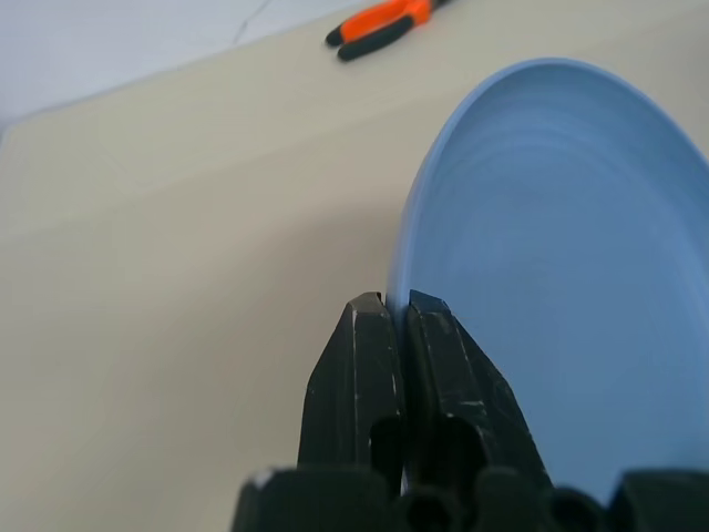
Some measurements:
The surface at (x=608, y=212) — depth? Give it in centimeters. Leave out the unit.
17.7

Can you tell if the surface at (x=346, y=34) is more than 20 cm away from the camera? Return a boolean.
True

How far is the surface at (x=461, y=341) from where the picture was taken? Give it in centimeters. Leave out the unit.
7.5

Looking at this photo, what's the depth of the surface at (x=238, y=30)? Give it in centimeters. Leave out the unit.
46.0

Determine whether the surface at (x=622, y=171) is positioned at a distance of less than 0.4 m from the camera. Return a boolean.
True

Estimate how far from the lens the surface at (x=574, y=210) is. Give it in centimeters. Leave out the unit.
16.7

